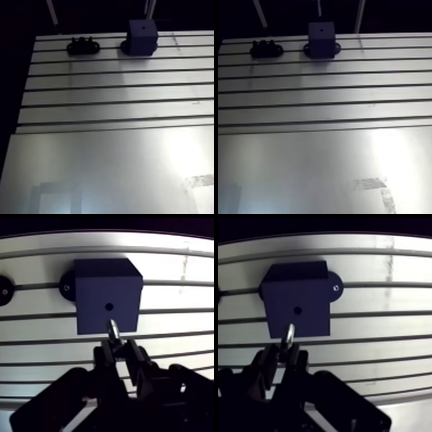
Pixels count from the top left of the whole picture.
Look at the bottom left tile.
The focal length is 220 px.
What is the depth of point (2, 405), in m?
0.453
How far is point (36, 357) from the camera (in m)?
0.378
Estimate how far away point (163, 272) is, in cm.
29.7
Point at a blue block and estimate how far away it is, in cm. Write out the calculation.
Location: (95, 283)
Opposite edges: (75, 297), (140, 294)
Span in the image = √((140 − 75)² + (297 − 294)²) = 65 px
Physical span ≈ 7.3 cm
Depth = focal length × physical span ÷ span in the image = 220 × 7.3 ÷ 65 = 24.7 cm
